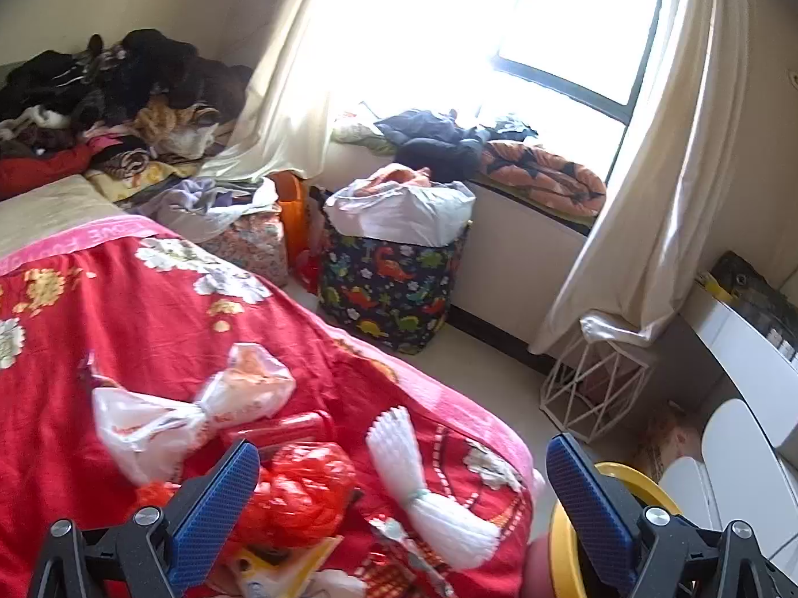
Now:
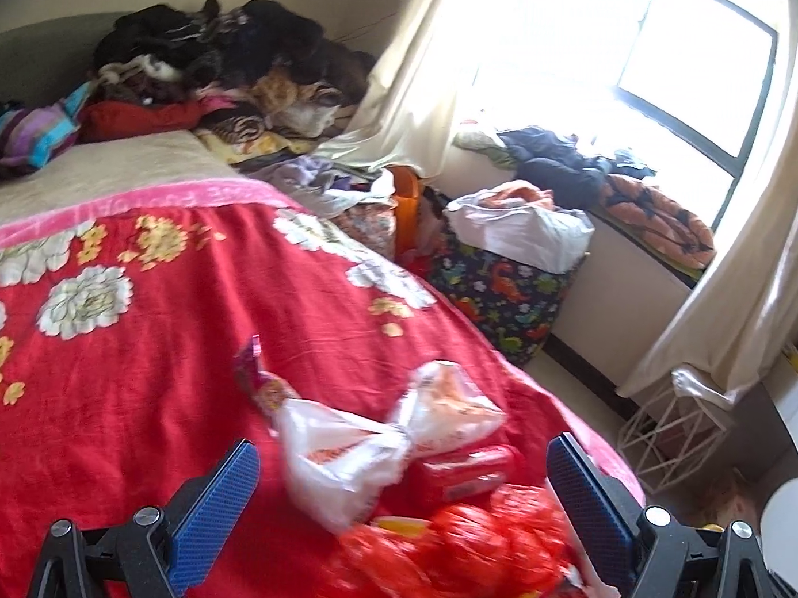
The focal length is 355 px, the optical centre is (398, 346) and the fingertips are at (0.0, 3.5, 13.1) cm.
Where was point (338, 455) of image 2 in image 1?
[139, 428]
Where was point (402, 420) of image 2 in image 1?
[204, 397]
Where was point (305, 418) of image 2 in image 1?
[108, 401]
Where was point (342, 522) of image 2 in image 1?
[143, 480]
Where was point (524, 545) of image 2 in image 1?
[283, 492]
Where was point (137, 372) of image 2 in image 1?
[27, 397]
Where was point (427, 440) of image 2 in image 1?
[225, 412]
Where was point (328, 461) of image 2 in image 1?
[130, 433]
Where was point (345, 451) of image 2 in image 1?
[145, 425]
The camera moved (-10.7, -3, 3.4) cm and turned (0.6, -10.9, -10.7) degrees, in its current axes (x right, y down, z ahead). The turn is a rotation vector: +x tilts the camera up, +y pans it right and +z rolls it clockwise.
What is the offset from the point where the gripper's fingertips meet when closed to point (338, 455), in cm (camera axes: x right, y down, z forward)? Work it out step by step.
In image 1: (139, 428)
Lens distortion: too large to triangulate
Estimated depth ≈ 16.7 cm
Right of the camera ≈ -2.9 cm
Down from the camera ≈ 5.4 cm
From the fingertips = (right, down, depth) − fingertips = (-2.9, 5.4, 16.7) − (0.0, 3.5, 13.1) = (-2.9, 1.9, 3.6) cm
Between the fingers? no
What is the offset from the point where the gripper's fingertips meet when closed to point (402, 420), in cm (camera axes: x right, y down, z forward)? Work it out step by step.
In image 1: (204, 397)
Lens distortion: too large to triangulate
Estimated depth ≈ 22.8 cm
Right of the camera = (x − centre x) × depth ÷ focal length = (402 − 398) × 22.8 ÷ 355 = 0.3 cm
Down from the camera = (y − centre y) × depth ÷ focal length = (420 − 346) × 22.8 ÷ 355 = 4.8 cm
From the fingertips = (right, down, depth) − fingertips = (0.3, 4.8, 22.8) − (0.0, 3.5, 13.1) = (0.3, 1.3, 9.7) cm
Between the fingers? no
